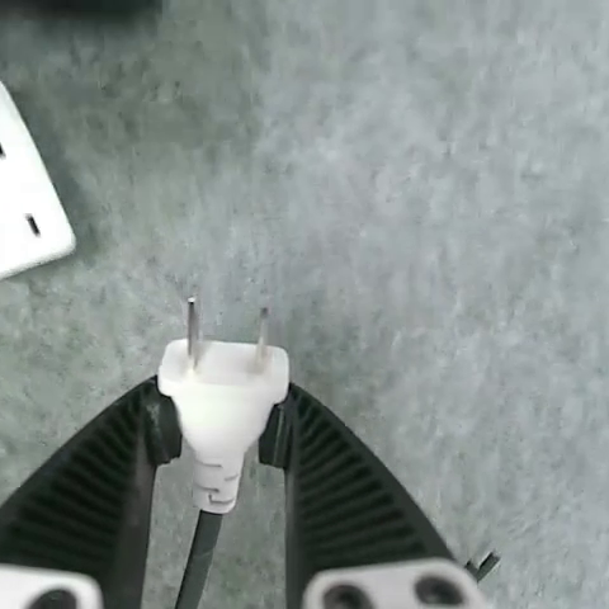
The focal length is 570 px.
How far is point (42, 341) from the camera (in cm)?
18.7
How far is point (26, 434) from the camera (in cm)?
19.1
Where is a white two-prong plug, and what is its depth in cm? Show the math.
Position in the image: (221, 382)
Endpoints: (157, 377), (264, 427)
Apparent size = sqrt((264 - 157)^2 + (427 - 377)^2) = 118 px
Physical size: about 2.3 cm
Depth = focal length * physical size / apparent size = 570 * 2.3 / 118 = 11.1 cm
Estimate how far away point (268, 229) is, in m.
0.20
